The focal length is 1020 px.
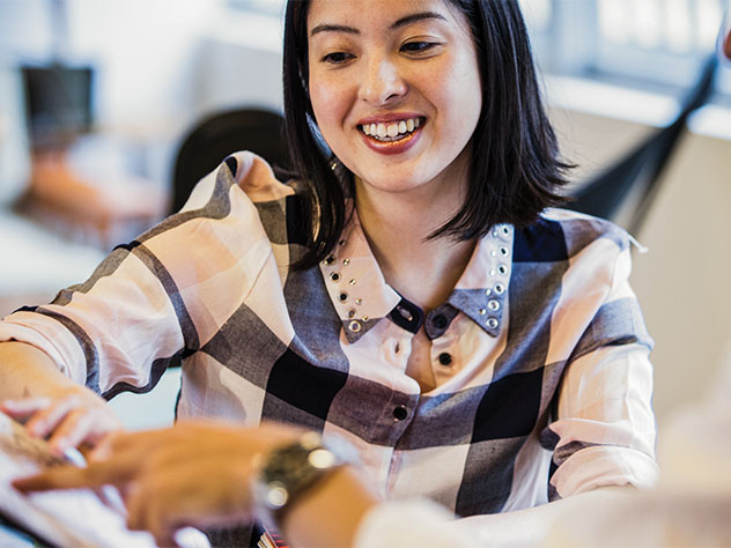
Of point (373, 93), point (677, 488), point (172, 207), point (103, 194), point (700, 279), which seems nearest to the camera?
point (677, 488)

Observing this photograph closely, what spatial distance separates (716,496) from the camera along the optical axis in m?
0.58

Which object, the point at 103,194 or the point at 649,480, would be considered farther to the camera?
the point at 103,194

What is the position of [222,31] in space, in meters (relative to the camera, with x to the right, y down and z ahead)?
(-0.78, -1.32, 5.57)

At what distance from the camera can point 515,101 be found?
1162mm

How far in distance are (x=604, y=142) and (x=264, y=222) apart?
1883 mm

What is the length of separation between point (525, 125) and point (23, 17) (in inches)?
182

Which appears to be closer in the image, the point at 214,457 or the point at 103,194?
the point at 214,457

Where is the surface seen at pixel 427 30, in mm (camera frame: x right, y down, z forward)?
(64, -254, 1058)

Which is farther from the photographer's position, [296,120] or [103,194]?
[103,194]

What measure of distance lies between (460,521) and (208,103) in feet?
16.6

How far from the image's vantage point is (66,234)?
4659mm

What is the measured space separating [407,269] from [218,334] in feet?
0.75

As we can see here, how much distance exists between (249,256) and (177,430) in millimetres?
459

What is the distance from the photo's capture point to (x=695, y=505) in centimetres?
59

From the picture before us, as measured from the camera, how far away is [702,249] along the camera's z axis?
102 inches

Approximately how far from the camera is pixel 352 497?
0.64 meters

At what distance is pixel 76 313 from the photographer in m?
1.01

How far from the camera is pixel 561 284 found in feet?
3.88

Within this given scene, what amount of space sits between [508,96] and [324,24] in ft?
0.75

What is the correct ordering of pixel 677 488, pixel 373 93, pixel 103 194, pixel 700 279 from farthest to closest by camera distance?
pixel 103 194 → pixel 700 279 → pixel 373 93 → pixel 677 488

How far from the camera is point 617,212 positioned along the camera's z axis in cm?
193

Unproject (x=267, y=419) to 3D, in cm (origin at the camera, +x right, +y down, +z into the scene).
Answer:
(-11, 16, 116)
